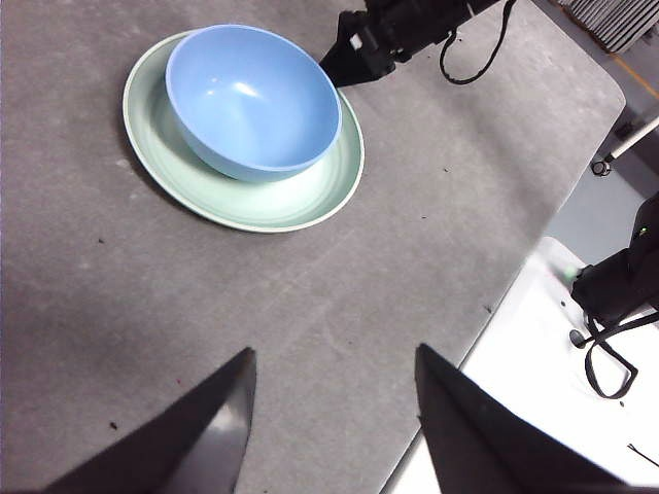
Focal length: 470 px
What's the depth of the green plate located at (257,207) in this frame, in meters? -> Approximately 0.384 meters
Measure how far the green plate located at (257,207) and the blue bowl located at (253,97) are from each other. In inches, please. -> Approximately 4.8 inches
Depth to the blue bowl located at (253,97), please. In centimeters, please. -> Approximately 44.0 centimeters
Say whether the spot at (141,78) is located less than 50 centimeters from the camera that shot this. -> Yes
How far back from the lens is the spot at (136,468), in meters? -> Approximately 0.071 meters
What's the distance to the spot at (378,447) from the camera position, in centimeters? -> Approximately 33.3 centimeters
